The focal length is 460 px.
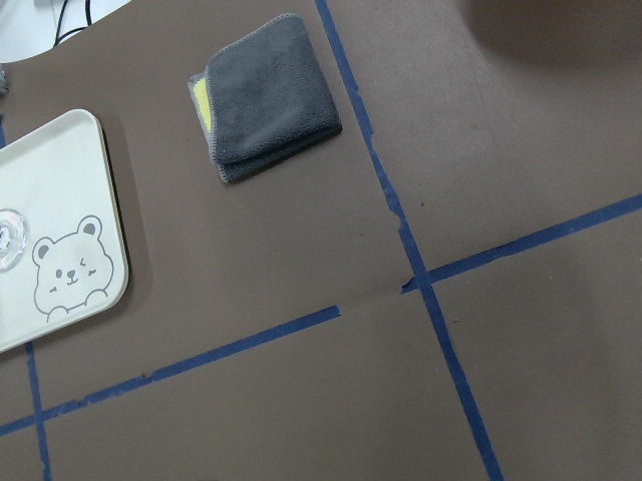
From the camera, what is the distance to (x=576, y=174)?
341 millimetres

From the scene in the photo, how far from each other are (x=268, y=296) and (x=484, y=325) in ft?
0.578

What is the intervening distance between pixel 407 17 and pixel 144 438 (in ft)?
1.441

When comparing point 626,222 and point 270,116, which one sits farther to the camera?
point 270,116

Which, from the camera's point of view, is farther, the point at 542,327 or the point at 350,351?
the point at 350,351

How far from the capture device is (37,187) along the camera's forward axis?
0.507m

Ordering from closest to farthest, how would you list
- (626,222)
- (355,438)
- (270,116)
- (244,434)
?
(626,222), (355,438), (244,434), (270,116)

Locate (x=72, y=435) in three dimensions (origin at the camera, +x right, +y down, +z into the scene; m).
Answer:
(-0.236, 0.186, 0.438)

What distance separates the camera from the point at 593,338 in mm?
319

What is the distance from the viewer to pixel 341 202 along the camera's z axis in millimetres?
395

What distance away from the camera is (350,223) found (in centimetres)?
38.9

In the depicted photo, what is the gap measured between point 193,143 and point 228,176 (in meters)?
0.061

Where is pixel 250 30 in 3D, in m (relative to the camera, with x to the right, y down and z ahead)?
(-0.071, -0.206, 0.458)

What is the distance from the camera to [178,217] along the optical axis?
1.459 ft

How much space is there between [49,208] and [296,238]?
11.32 inches

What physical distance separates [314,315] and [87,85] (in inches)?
14.50

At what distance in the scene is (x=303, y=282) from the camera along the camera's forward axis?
0.393m

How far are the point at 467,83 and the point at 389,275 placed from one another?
169 mm

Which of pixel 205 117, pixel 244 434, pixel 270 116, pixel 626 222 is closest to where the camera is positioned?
pixel 626 222

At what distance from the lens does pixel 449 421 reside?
33.8 centimetres

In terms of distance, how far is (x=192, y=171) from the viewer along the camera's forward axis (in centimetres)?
44.9

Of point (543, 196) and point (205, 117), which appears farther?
point (205, 117)

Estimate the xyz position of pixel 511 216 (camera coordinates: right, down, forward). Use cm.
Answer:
(14.2, -1.7, 35.0)
